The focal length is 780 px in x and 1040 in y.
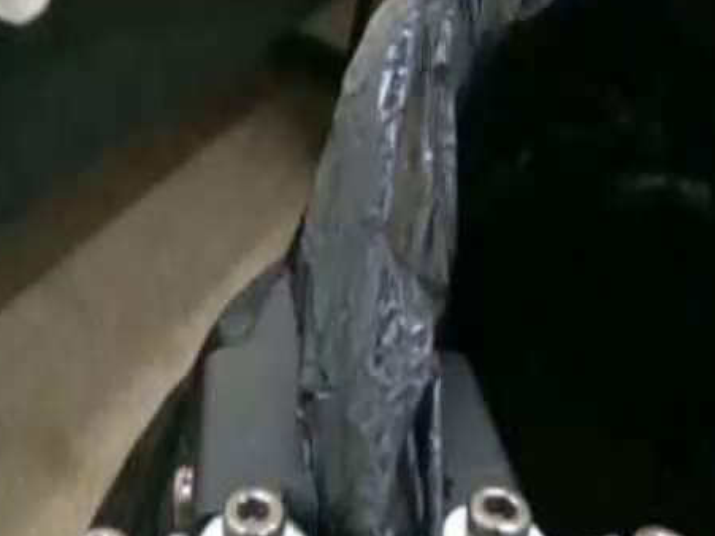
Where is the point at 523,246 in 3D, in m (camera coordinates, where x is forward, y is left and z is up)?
(0.210, -0.042, 0.004)

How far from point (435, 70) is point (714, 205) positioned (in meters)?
0.114

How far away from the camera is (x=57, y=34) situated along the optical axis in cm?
51.2

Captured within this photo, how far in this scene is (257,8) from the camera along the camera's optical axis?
83.1cm

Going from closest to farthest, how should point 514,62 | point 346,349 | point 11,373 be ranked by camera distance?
point 346,349
point 514,62
point 11,373

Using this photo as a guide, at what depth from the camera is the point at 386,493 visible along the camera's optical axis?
0.095m

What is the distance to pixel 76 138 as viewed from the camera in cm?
58.0

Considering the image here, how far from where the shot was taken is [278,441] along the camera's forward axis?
10.3 centimetres

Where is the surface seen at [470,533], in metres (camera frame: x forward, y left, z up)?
(0.092, -0.013, -0.023)

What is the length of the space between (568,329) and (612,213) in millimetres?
27

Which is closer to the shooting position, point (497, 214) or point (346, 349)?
point (346, 349)

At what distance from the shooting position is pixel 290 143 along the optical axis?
1.218m

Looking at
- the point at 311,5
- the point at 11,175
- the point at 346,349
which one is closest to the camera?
the point at 346,349

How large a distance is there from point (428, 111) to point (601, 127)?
0.089m

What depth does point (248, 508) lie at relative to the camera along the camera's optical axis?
9.0 centimetres

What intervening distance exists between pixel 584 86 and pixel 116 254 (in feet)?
2.521

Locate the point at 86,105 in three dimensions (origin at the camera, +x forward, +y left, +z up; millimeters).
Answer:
(579, 209, 94)

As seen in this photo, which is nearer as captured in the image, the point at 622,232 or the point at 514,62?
the point at 514,62

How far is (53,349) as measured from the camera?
738 millimetres

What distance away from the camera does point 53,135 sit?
1.801 ft

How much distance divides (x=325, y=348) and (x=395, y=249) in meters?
0.014
